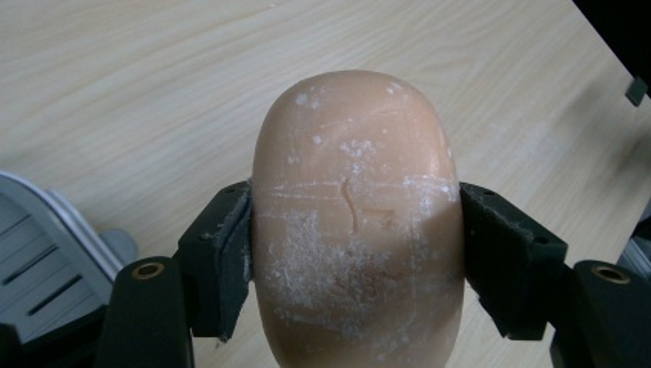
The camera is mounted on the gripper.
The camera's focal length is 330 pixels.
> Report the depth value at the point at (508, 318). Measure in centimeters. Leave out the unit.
7.0
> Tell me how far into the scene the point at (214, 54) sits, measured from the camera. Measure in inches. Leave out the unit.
9.2
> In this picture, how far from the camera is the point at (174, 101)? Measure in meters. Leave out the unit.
0.216
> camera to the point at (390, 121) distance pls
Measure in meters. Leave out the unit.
0.075
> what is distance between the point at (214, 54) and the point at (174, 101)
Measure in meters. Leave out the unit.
0.047
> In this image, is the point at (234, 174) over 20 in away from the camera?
no
